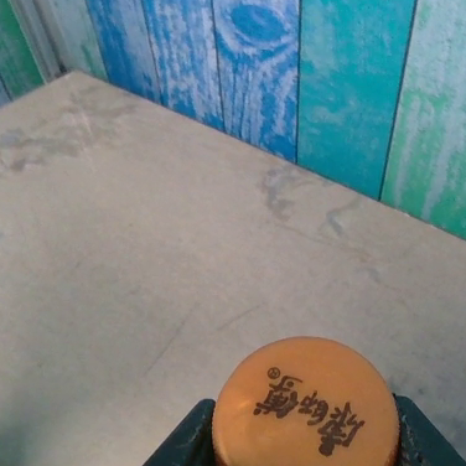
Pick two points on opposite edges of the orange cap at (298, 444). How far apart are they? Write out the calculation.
Physical size ≈ 2.7 cm
Endpoints: (215, 444), (397, 444)
Size in the image = 397 − 215 = 182 px
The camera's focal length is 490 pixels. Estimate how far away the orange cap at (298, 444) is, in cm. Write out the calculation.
Distance from the camera = focal length × physical size ÷ size in the image = 490 × 2.7 ÷ 182 = 7.3 cm
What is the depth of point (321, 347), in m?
0.082
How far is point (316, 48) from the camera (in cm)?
39.3
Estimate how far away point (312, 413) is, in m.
0.074
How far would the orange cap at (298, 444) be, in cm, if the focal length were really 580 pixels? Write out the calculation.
Distance from the camera = focal length × physical size ÷ size in the image = 580 × 2.7 ÷ 182 = 8.6 cm
